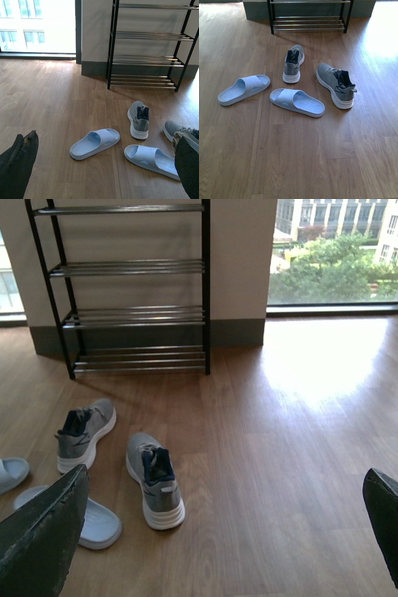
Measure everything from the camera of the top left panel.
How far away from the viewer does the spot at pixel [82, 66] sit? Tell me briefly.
Measured from the camera, the spot at pixel [82, 66] is 1.254 meters away.
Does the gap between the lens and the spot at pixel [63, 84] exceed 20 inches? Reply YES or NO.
YES
